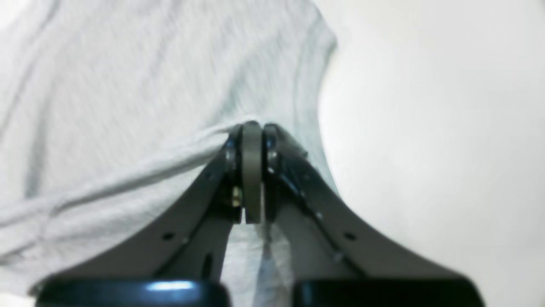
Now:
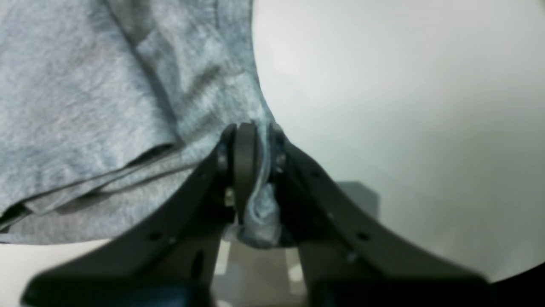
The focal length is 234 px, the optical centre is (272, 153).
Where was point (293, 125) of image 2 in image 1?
out of view
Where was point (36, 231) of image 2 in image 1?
out of view
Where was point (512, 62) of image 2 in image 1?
out of view
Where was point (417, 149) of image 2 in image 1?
out of view
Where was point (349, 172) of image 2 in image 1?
out of view
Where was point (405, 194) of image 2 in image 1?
out of view
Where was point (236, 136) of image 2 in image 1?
on the gripper
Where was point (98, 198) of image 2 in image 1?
out of view
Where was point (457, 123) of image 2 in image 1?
out of view
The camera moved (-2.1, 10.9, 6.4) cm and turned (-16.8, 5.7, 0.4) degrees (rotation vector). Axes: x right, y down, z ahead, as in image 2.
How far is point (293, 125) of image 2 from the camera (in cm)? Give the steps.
Match in image 1: out of view, so can't triangulate
Depth by eye: about 12.7 cm
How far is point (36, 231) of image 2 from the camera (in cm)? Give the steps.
Match in image 1: out of view, so can't triangulate
Depth by eye: about 13.1 cm
